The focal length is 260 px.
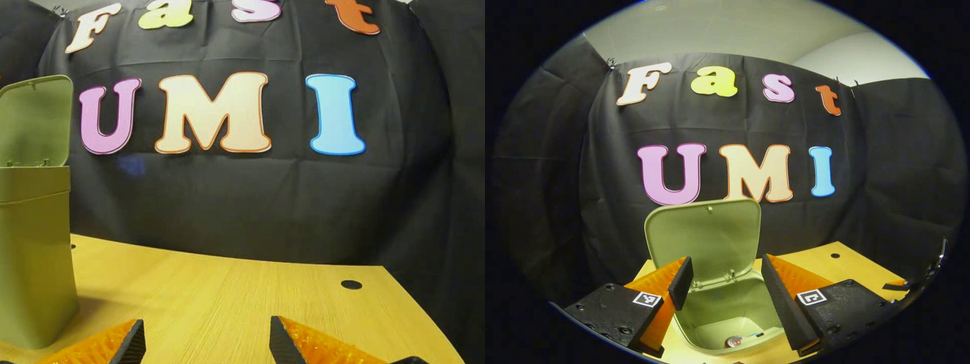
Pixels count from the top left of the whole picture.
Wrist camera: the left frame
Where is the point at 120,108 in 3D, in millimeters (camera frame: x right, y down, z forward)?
(-397, -307, 808)

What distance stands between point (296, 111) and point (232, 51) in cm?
30.7

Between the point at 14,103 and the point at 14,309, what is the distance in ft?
1.311

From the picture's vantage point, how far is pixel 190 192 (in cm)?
77.3

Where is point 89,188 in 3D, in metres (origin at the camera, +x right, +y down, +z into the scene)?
(-0.540, 0.009, 0.830)

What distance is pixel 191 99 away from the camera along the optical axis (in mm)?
773

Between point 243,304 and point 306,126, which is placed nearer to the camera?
point 243,304

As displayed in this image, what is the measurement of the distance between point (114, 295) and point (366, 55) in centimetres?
101.8

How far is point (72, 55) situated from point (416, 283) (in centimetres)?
164.3

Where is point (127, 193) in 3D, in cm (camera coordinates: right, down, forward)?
(-37.3, 3.1, 80.5)

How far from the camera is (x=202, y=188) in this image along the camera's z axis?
76.7 cm

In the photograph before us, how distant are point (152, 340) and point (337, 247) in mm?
581

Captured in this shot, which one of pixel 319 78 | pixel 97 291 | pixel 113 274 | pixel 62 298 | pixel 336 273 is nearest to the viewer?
pixel 62 298

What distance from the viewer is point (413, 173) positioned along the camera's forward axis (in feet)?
2.214

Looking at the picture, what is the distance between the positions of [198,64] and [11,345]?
92.4cm

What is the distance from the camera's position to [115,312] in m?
0.357

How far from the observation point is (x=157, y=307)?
15.83 inches

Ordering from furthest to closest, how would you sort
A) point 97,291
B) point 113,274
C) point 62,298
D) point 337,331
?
point 113,274 → point 97,291 → point 337,331 → point 62,298

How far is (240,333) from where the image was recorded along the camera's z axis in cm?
34.1

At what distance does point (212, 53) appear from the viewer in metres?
0.766

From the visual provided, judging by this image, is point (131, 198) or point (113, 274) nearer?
point (113, 274)

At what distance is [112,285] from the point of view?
464 millimetres

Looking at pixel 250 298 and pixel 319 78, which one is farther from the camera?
pixel 319 78
